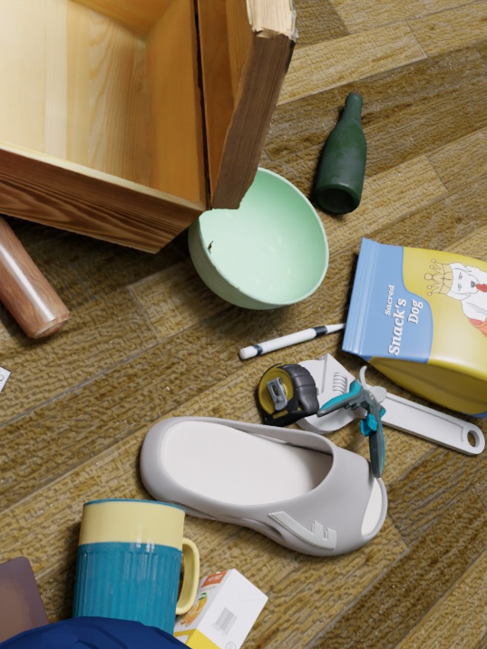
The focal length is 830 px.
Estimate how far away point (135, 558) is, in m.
0.627
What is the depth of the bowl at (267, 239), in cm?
84.4
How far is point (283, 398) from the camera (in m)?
0.798
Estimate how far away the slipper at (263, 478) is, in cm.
77.1
